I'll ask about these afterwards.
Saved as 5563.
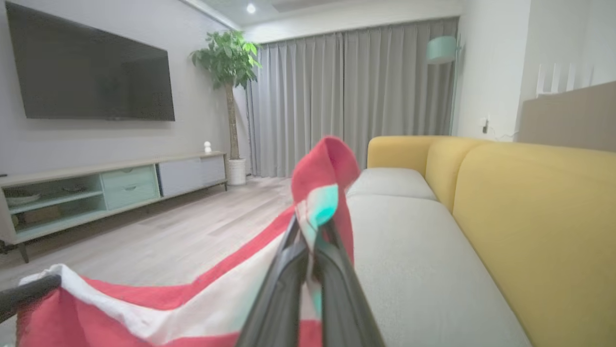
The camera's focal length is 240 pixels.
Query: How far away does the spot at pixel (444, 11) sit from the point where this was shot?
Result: Around 3.00 meters.
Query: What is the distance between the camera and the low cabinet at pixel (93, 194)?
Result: Around 1.72 meters.
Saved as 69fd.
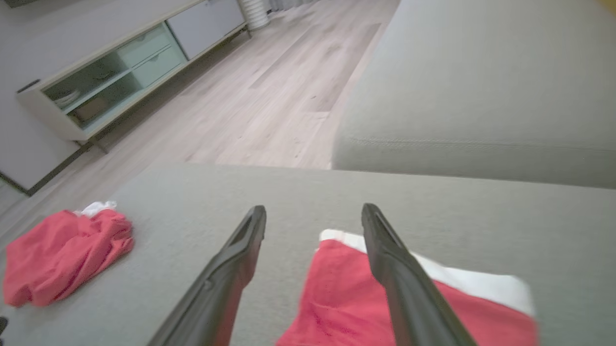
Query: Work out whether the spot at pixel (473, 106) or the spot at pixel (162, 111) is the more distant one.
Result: The spot at pixel (162, 111).
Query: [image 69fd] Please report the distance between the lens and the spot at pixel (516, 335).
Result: Around 0.15 meters.
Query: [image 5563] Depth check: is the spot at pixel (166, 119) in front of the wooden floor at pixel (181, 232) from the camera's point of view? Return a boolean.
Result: False
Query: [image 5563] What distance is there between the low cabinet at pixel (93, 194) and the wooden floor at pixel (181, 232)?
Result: Around 0.68 meters.
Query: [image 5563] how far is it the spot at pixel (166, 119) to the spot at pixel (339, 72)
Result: Around 2.34 meters.
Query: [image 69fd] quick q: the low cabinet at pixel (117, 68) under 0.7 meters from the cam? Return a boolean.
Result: False
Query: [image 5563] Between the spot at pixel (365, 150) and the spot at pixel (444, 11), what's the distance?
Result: Around 1.91 meters.
